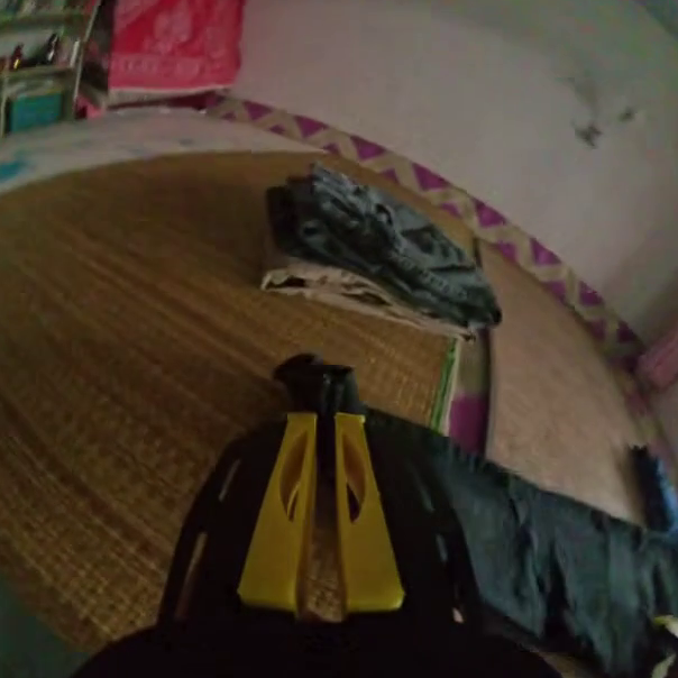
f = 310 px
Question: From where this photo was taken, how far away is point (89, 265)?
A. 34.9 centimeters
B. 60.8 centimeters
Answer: A.

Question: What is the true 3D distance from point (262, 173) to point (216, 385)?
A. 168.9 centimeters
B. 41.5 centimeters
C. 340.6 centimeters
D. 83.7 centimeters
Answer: D.

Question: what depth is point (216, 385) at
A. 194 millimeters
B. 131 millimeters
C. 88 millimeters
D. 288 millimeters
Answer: D.

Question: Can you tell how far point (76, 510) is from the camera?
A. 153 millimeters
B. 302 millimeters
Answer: A.

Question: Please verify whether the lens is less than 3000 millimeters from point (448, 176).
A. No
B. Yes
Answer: B.

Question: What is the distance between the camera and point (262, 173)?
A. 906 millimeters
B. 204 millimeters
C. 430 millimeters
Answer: A.

